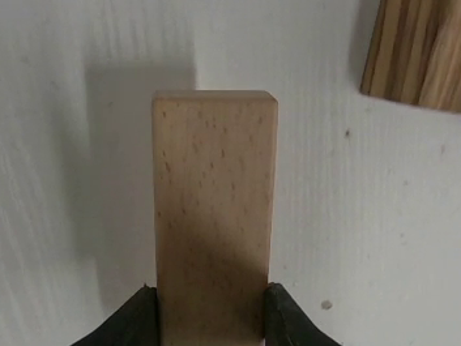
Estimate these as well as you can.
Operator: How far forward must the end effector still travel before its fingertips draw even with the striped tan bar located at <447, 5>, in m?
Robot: Approximately 0.064 m
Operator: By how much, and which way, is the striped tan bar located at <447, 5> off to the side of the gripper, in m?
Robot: 0.068 m to the right
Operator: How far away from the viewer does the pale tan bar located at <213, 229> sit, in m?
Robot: Approximately 0.129 m
